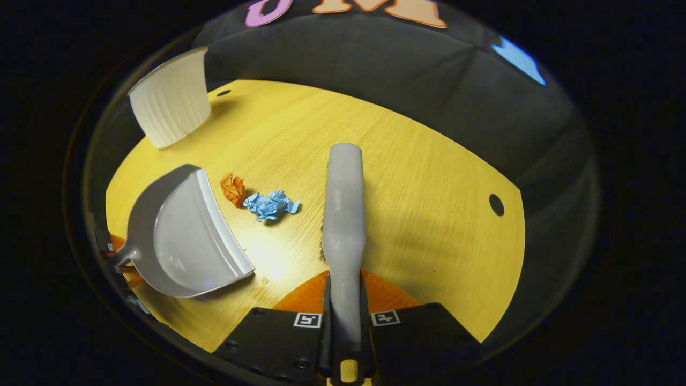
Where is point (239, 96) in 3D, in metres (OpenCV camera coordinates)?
(-0.306, -0.332, 0.349)

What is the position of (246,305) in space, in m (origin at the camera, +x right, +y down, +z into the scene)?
(-0.115, 0.145, 0.139)

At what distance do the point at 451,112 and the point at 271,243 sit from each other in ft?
1.51

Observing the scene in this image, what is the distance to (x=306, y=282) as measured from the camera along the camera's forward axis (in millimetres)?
106

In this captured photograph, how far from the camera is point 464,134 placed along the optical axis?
327 millimetres

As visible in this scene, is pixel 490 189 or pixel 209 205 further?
pixel 490 189

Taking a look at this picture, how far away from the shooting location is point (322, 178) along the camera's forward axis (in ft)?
0.79

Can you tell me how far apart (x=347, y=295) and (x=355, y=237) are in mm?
45

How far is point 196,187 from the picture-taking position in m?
0.20

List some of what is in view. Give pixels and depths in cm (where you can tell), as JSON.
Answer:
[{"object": "broom", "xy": [344, 214], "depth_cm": 12.0}, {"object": "blue wad", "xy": [270, 205], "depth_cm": 18.9}, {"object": "dustpan", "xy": [182, 236]}, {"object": "bin", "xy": [174, 99]}]

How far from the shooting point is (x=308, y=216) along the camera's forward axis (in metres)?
0.21

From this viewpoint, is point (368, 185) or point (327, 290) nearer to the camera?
point (327, 290)

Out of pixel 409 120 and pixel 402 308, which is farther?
pixel 409 120

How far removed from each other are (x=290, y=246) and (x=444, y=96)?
443 mm

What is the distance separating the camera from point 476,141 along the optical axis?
0.32 meters

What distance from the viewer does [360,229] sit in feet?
0.38

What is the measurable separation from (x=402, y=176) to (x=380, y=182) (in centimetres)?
4.3

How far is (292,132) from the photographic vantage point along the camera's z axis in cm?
28.4
